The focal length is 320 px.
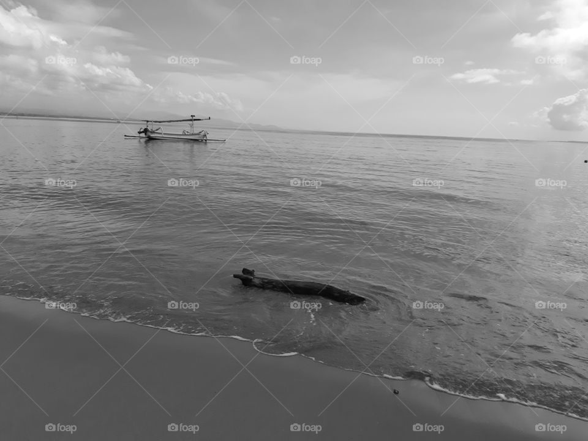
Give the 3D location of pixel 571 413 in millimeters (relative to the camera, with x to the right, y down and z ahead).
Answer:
(5274, 3669, 6133)

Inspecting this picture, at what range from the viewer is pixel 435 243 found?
602 inches

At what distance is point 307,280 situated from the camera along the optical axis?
11234 mm

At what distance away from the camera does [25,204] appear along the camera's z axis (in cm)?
1831

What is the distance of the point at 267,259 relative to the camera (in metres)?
13.0

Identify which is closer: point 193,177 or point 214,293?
point 214,293

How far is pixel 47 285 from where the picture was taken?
32.6ft

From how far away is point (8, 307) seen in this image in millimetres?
8648

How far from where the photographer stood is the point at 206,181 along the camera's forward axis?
29.0 meters

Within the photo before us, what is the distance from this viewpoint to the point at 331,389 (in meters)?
6.41

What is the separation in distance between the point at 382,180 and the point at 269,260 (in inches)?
908

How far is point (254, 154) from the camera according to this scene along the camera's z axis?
55312mm

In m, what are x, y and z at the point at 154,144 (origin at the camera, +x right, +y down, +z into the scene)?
(-27.19, -14.69, 62.75)

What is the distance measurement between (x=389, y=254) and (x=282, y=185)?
15.9 metres

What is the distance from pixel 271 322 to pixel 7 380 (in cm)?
551

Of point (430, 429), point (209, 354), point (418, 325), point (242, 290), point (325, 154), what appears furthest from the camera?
point (325, 154)

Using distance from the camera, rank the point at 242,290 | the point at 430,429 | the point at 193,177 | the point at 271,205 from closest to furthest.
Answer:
the point at 430,429 → the point at 242,290 → the point at 271,205 → the point at 193,177

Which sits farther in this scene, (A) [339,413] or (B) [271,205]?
(B) [271,205]

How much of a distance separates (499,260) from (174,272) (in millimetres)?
12911

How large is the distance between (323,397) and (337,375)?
72 cm

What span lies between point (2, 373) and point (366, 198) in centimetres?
2184

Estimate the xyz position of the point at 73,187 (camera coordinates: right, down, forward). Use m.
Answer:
(-15.69, -2.33, 22.95)

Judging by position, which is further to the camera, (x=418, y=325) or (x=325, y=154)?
(x=325, y=154)
